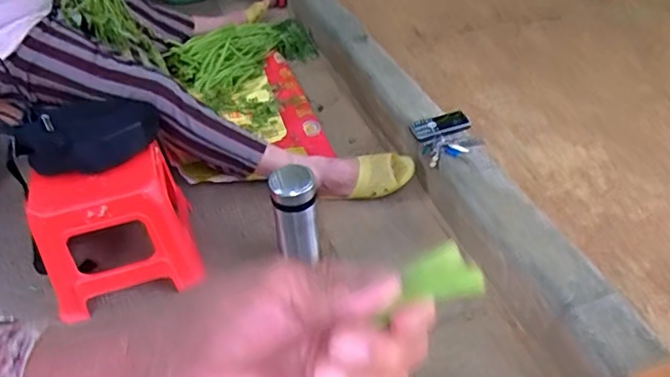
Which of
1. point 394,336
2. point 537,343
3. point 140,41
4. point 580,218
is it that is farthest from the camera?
point 140,41

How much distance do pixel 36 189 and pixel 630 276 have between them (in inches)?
42.34

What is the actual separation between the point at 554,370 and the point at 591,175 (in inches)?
17.46

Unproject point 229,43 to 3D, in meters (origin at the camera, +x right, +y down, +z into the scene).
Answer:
(-0.308, -0.421, 1.568)

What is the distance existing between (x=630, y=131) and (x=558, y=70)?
25.4 cm

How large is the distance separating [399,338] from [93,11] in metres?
1.266

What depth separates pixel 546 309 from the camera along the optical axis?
0.874 meters

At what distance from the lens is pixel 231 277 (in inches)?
9.37

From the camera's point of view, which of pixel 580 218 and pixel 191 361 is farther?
pixel 580 218

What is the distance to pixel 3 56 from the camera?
106.4 cm

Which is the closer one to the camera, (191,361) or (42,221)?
(191,361)

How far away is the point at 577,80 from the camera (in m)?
1.341

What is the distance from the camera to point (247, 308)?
0.752 ft

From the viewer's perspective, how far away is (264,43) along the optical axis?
162.7 cm

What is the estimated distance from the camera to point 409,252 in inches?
43.17

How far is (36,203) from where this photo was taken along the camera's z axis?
3.313ft

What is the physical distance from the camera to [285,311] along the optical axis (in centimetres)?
23.2

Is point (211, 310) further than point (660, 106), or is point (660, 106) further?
point (660, 106)

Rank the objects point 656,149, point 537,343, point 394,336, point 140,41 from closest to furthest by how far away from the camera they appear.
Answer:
1. point 394,336
2. point 537,343
3. point 656,149
4. point 140,41

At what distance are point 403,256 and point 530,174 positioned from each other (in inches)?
11.96

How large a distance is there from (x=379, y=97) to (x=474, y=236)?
48.3 centimetres

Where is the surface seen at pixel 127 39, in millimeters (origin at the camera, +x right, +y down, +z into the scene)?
(-535, -383, 1376)

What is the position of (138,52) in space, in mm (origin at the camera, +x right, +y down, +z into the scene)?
(-541, -373, 1465)
